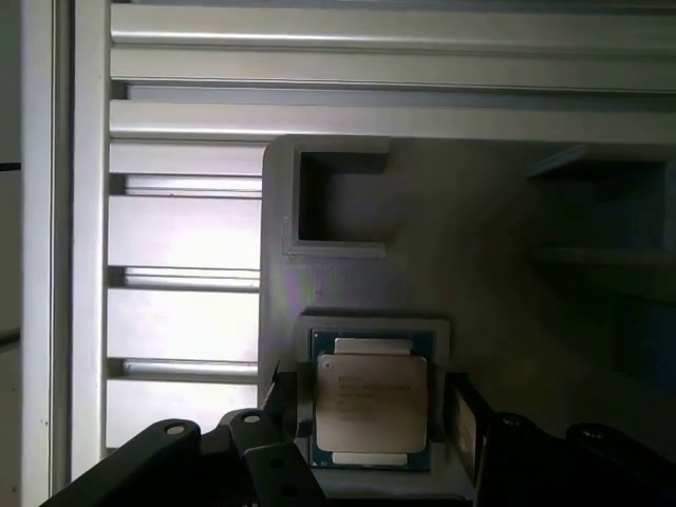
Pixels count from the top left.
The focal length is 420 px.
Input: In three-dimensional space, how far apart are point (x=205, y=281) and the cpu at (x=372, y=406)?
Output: 0.086 m
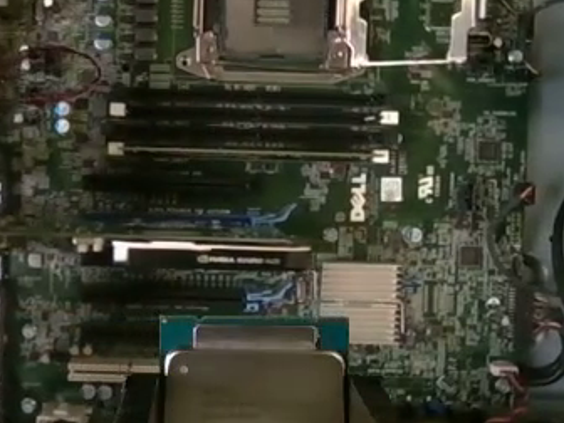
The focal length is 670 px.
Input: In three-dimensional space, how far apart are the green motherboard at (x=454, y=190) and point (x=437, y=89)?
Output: 0.056 m
